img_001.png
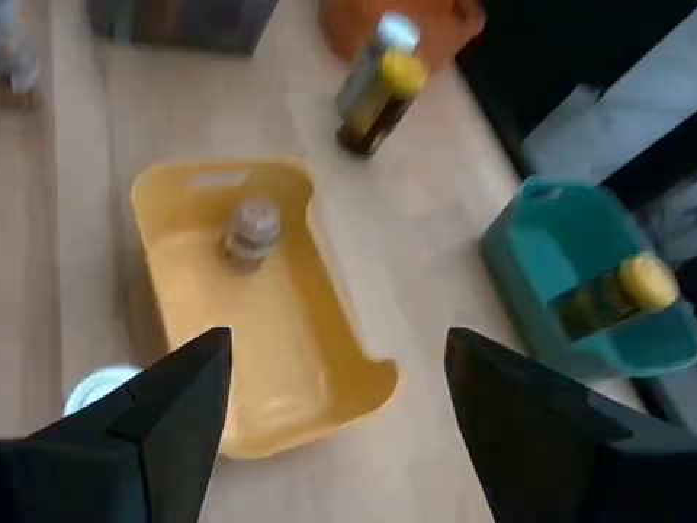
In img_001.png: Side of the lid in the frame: right.
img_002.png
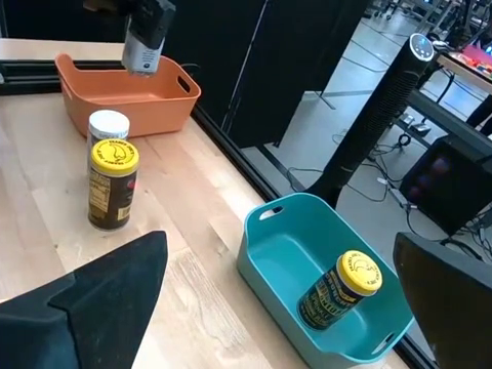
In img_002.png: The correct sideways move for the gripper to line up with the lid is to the left.
